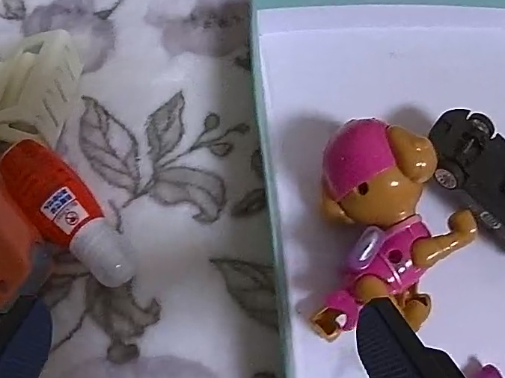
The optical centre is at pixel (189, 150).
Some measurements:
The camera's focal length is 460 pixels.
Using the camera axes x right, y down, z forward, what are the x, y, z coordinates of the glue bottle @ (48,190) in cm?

(-6.1, 0.6, 17.9)

